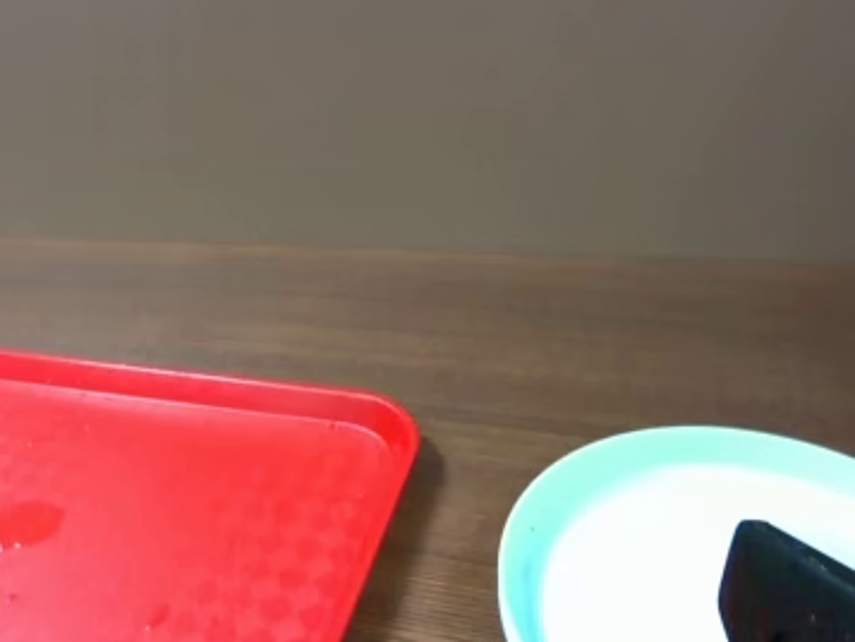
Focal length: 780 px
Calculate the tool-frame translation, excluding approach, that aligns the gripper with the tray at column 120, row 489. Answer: 11.9 centimetres to the left, 19.6 centimetres down.
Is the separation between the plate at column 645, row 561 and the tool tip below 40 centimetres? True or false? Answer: True.
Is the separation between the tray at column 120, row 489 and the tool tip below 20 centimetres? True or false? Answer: False.
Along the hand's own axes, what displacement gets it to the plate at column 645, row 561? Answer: 12.0 centimetres to the right, 16.9 centimetres down, 16.8 centimetres forward.
